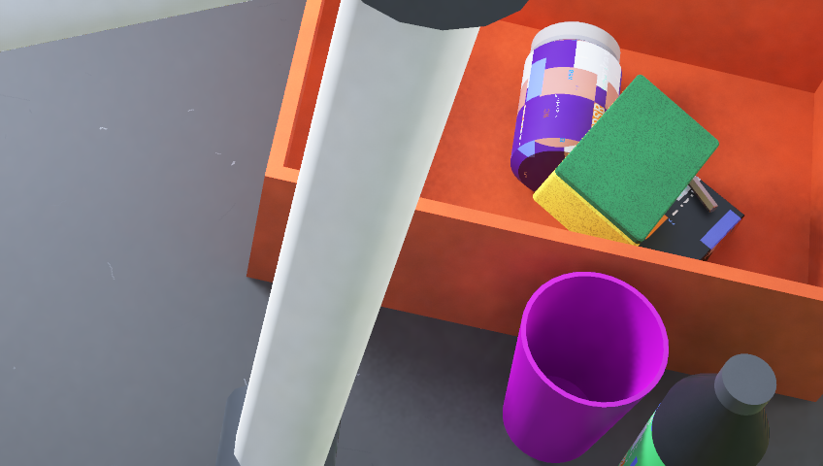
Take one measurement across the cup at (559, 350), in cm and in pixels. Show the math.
Real size ≈ 8.2 cm
Opposite edges: (523, 314), (624, 415)
Size in pixels = √((624 - 523)² + (415 - 314)²) = 143 px
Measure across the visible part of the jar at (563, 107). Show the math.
Real size ≈ 5.7 cm
Opposite edges: (520, 101), (602, 113)
Size in pixels = √((602 - 520)² + (113 - 101)²) = 83 px
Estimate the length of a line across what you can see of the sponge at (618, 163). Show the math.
Real size ≈ 6.8 cm
Opposite edges: (585, 135), (669, 207)
Size in pixels = √((669 - 585)² + (207 - 135)²) = 111 px
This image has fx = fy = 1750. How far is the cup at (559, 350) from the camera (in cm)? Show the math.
Distance = focal length · real size / size in pixels = 1750 · 8.2 / 143 = 100.3 cm
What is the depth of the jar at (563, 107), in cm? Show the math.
Distance = focal length · real size / size in pixels = 1750 · 5.7 / 83 = 120.2 cm
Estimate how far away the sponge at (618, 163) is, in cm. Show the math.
Distance = focal length · real size / size in pixels = 1750 · 6.8 / 111 = 107.2 cm
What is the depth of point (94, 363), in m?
1.07
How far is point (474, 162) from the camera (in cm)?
118.9
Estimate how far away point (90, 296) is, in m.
1.09
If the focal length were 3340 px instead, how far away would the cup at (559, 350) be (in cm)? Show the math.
Distance = focal length · real size / size in pixels = 3340 · 8.2 / 143 = 191.5 cm
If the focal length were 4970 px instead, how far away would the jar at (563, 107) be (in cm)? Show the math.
Distance = focal length · real size / size in pixels = 4970 · 5.7 / 83 = 341.3 cm
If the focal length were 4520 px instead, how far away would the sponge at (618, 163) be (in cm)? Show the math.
Distance = focal length · real size / size in pixels = 4520 · 6.8 / 111 = 276.9 cm
